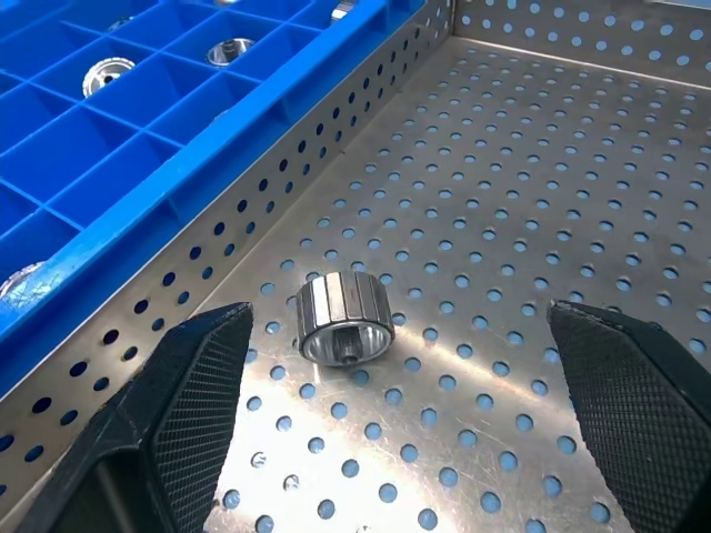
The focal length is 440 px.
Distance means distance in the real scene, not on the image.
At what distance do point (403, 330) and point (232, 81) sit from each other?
0.18 m

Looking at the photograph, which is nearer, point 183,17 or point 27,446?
point 27,446

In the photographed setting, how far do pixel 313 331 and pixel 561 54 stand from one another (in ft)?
0.96

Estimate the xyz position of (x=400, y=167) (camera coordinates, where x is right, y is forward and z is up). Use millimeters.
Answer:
(32, 271, 61)

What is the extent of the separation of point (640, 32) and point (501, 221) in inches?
6.97

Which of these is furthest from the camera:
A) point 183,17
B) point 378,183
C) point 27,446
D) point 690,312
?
point 183,17

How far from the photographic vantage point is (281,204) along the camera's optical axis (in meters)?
0.24

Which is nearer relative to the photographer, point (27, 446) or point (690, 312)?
point (27, 446)

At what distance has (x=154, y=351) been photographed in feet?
0.24

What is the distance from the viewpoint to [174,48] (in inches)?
11.19

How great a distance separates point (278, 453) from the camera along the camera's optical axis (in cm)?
18.0

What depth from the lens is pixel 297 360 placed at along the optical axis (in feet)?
0.66

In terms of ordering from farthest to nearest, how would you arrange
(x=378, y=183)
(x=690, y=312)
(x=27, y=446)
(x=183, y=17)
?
(x=183, y=17)
(x=378, y=183)
(x=690, y=312)
(x=27, y=446)

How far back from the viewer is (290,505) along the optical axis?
0.552 feet

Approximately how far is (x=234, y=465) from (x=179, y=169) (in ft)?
0.41

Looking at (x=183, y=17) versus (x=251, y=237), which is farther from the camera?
(x=183, y=17)

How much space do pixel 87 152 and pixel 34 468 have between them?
16.9 centimetres

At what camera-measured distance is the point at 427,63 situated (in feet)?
1.10

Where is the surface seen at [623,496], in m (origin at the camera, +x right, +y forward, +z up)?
(0.047, 0.074, -0.039)

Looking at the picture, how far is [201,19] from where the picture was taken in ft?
1.05

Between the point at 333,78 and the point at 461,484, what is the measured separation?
8.69 inches

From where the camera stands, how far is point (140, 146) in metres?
0.23

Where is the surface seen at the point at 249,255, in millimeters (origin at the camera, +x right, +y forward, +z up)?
(-53, 235, 6)
